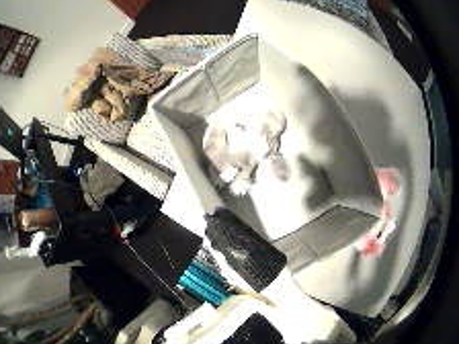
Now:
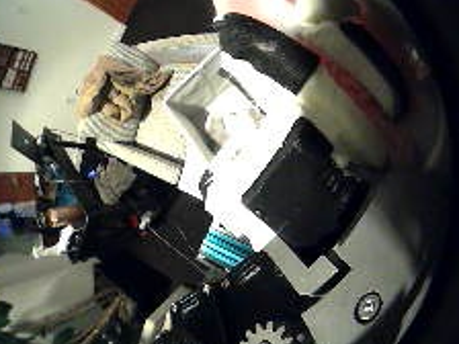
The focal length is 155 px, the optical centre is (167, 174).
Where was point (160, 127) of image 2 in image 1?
[153, 133]
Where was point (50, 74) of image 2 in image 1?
[50, 62]
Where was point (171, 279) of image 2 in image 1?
[149, 292]
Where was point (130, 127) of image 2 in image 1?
[120, 129]
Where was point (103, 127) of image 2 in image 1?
[91, 125]
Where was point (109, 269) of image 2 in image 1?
[86, 274]
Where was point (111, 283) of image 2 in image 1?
[87, 289]
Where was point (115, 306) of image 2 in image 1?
[89, 312]
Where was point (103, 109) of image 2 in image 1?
[93, 105]
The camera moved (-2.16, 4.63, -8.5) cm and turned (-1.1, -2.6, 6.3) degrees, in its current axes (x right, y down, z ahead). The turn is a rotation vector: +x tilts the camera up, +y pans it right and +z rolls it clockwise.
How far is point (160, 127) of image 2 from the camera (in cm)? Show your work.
Match in image 1: (153, 133)
Lens distortion: small
Without the rotation = (153, 133) rotated by (1.1, 2.6, -6.3) degrees = (155, 131)
Disparity in x = 155 − 160 = -5 px, too small to triangulate
Estimated depth ≈ 95.1 cm
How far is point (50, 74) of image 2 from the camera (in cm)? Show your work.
Match in image 1: (50, 62)
Lens distortion: too large to triangulate
Estimated depth ≈ 152.9 cm
